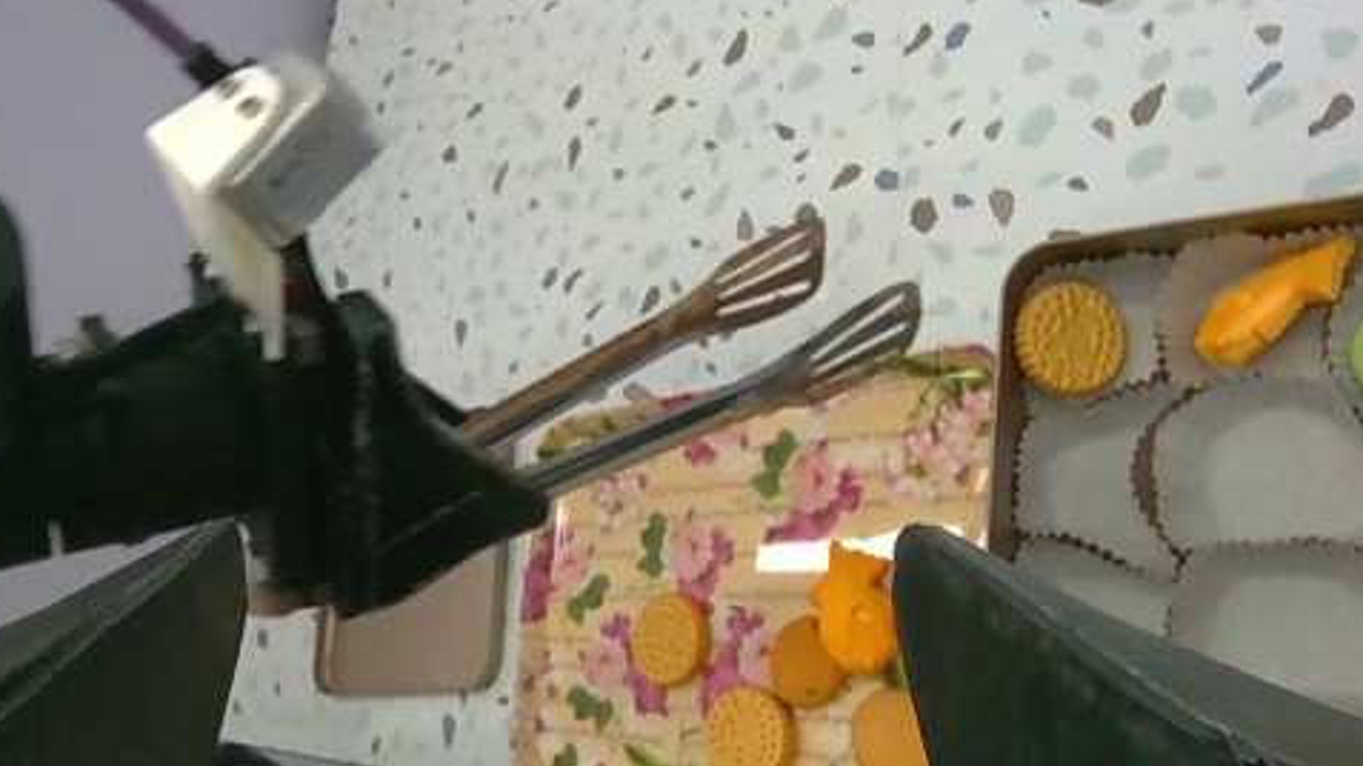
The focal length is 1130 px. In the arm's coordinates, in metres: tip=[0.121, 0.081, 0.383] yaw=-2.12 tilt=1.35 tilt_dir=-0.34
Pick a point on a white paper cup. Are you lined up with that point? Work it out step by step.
White paper cup: at (1241, 473)
Where the gripper would land if it went straight down: (1293, 752)
Error right in the image: about 0.009 m (as if seen from straight overhead; perspective puts the point's pixel left of the landing spot)
Error up in the image: about 0.098 m
Image right, in the arm's axes = (cos(yaw), sin(yaw)) = (cos(-2.12), sin(-2.12)) = (-0.522, -0.853)
Image up, in the arm's axes = (-sin(yaw), cos(yaw)) = (0.853, -0.522)
Move = error right * image right + error up * image up = 0.009 * (-0.522, -0.853) + 0.098 * (0.853, -0.522) = (0.079, -0.059) m
New position = tip + move = (0.121, 0.081) + (0.079, -0.059) = (0.200, 0.022) m
Length of the move = sqrt(0.079^2 + (-0.059)^2) = 0.099 m
Lined up (within 0.02 m)? 0.099 >= 0.02, so no
